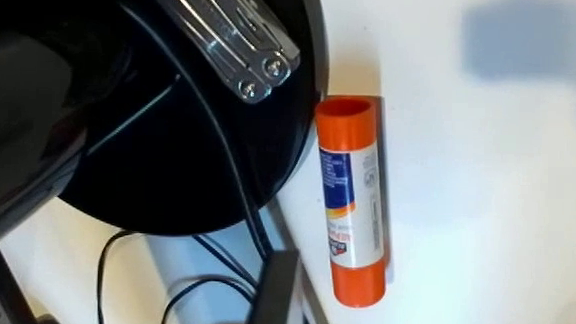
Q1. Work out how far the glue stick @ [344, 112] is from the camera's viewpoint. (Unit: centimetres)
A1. 31.8 centimetres

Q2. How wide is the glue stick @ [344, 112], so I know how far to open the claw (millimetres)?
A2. 26 millimetres

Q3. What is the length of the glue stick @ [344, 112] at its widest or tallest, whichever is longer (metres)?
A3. 0.104 metres

